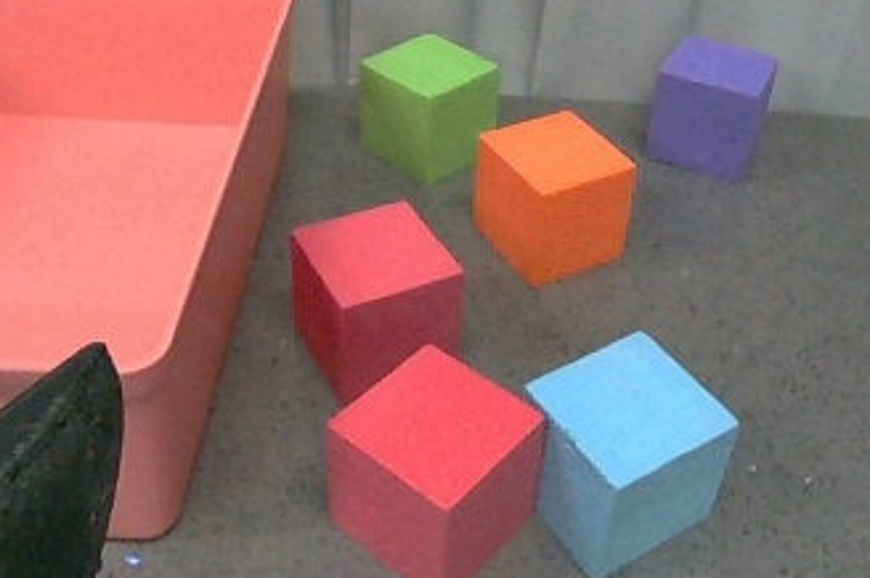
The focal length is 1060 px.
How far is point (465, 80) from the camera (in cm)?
62.5
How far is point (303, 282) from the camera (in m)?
0.492
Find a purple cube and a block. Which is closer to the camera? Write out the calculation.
Purple cube: pixel (714, 86), depth ≈ 63.1 cm
Block: pixel (438, 449), depth ≈ 38.7 cm
Comparison: 38.7 < 63.1
Closer to the camera: block
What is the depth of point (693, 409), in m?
0.412
